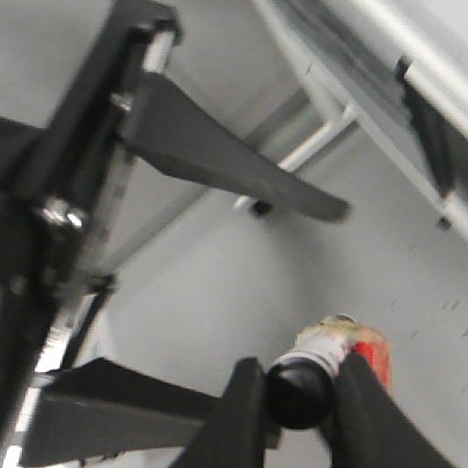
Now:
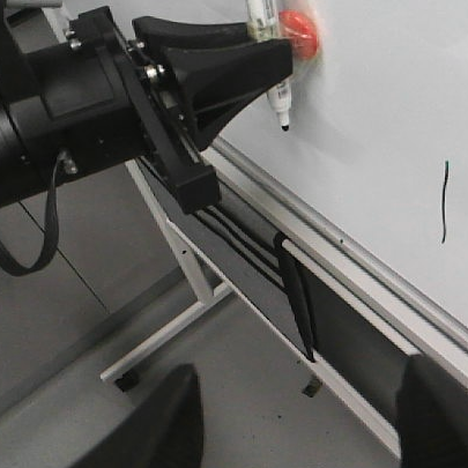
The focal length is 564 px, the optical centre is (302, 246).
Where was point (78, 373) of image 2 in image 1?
[216, 194]
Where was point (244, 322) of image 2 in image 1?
[377, 147]
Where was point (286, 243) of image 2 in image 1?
[410, 70]
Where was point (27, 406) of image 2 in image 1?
[174, 222]
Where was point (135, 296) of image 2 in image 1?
[265, 118]
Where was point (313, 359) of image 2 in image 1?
[448, 200]
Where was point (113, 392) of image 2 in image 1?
[249, 214]
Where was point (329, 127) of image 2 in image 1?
out of view
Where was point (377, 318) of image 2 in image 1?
out of view
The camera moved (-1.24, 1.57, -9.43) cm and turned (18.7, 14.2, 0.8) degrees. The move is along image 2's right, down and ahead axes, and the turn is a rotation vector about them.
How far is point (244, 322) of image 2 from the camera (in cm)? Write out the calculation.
Match in image 1: (377, 147)
Lens distortion: small
With the camera's turn undone = (377, 147) rotated by (-18.7, -14.2, -0.8) degrees = (235, 334)
Parallax in y = 334 - 322 = 12 px
Pixels from centre = 334 - 246 = 88 px
Depth = (focal length * move down - pixels from centre * move ahead) / parallax = (564 * 1.57 - 88 * (-9.43)) / 12 = (885.48 - (-829.84)) / 12 = 1715.32 / 12 = 142.9 cm
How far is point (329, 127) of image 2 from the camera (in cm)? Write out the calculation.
Match in image 1: out of view, so can't triangulate
Estimated depth ~ 35.3 cm
